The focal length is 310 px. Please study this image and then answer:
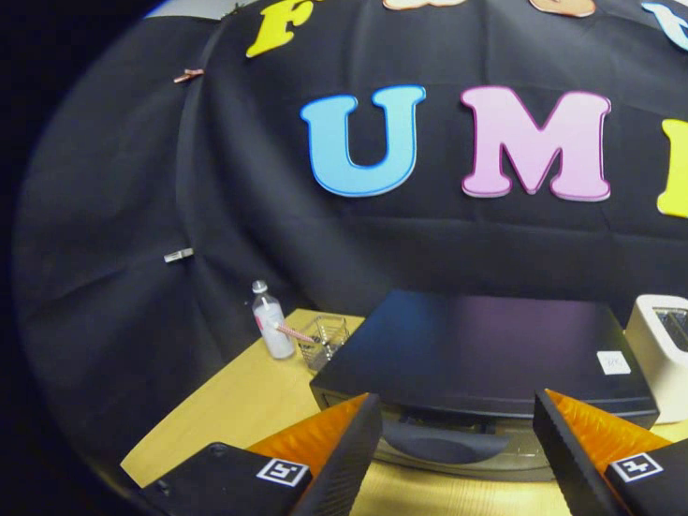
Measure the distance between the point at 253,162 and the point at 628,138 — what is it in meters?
1.009

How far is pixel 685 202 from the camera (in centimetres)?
42.0

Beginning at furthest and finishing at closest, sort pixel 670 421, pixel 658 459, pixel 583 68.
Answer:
pixel 583 68 → pixel 670 421 → pixel 658 459

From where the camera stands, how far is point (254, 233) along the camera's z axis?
0.894 meters

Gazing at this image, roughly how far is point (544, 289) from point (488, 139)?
0.471 m

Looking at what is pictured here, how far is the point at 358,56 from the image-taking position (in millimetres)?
670

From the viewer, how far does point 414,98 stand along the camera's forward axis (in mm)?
658

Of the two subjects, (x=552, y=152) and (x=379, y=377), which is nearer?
(x=379, y=377)

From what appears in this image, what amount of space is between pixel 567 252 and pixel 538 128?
0.372 metres

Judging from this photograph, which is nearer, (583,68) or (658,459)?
(658,459)

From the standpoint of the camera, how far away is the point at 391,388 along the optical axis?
0.807 feet

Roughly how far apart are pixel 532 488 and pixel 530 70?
941 millimetres

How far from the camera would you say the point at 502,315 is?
0.317 metres

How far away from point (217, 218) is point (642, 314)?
3.558 feet

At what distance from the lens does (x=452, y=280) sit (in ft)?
2.467

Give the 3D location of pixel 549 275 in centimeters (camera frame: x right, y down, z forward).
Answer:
(51.5, 4.9, 64.8)

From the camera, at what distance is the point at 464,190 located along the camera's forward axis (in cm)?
68.2

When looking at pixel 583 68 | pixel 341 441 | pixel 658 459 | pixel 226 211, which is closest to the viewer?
pixel 658 459

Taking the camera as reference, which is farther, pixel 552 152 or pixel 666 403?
pixel 552 152

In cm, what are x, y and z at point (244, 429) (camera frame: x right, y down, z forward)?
(-19.5, 30.3, 41.4)

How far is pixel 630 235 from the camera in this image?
1.728ft

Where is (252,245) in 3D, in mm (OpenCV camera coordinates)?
(-291, -45, 930)

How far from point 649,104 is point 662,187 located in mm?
282
